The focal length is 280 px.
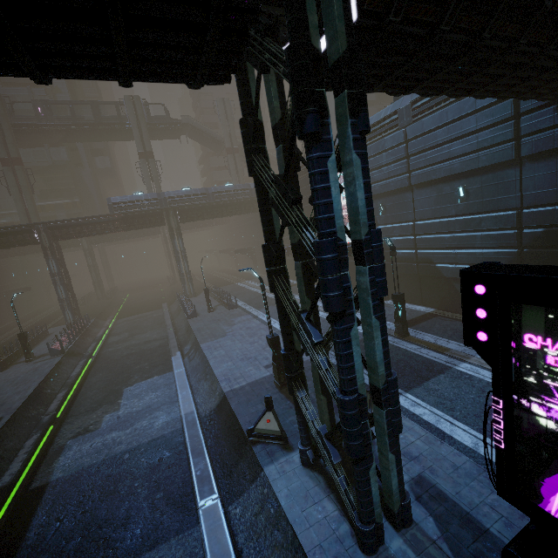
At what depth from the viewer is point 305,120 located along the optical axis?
14.4 feet

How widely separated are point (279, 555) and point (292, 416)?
13.8 feet

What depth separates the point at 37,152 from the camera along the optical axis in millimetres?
46000

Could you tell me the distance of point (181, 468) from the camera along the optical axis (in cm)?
1048

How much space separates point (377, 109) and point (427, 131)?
29.1 meters

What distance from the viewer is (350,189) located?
506 centimetres

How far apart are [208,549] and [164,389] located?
11.1m

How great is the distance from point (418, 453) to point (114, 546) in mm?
9195

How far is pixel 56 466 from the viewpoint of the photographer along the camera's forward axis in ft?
38.7

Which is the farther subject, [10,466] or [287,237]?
[287,237]

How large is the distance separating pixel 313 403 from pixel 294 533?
477 centimetres

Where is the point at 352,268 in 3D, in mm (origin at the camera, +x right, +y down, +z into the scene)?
(6783, -923, 25688)

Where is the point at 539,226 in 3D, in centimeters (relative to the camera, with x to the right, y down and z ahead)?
(1196, -242, 1282)

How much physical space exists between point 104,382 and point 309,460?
17.1 metres

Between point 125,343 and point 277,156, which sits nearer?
point 277,156

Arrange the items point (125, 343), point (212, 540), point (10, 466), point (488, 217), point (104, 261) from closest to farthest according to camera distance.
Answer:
point (212, 540), point (10, 466), point (488, 217), point (125, 343), point (104, 261)

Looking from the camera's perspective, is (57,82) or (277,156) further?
(57,82)

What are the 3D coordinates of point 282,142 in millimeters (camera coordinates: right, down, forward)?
(99, -3431, 7016)

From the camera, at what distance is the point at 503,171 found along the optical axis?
13.7 meters

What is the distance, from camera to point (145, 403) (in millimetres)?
15508

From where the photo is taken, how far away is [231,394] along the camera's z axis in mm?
12859

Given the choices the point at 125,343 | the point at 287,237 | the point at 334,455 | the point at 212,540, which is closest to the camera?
the point at 334,455

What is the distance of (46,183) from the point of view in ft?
162
